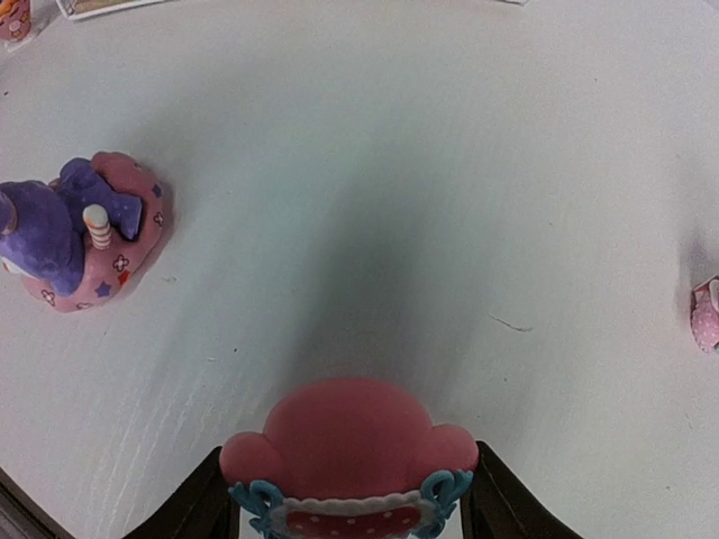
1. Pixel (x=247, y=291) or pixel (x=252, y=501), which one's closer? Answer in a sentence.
Depth-wise, of pixel (x=252, y=501) and pixel (x=247, y=291), the nearer is pixel (x=252, y=501).
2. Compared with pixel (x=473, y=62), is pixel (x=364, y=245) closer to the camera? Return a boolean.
True
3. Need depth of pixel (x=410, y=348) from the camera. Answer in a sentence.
The distance between the lens and pixel (x=410, y=348) is 12.6 centimetres.
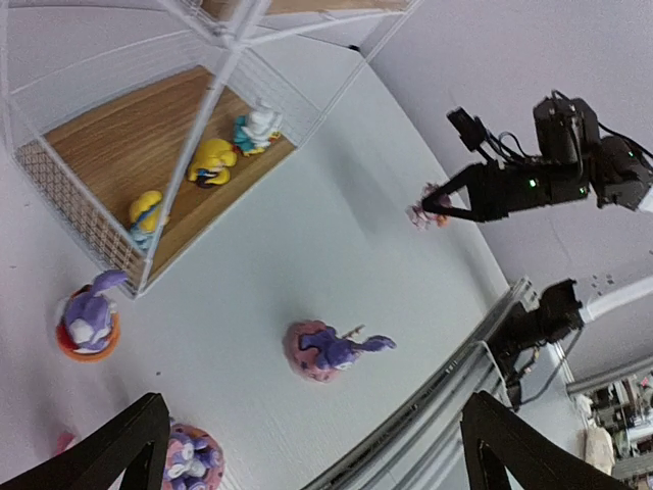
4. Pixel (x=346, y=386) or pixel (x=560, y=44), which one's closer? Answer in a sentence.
Depth-wise, of pixel (x=560, y=44) and pixel (x=346, y=386), the nearer is pixel (x=346, y=386).
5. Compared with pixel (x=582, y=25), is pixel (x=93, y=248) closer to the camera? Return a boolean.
True
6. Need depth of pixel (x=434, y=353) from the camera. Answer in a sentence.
The distance between the lens and pixel (x=434, y=353) is 44.3 centimetres.
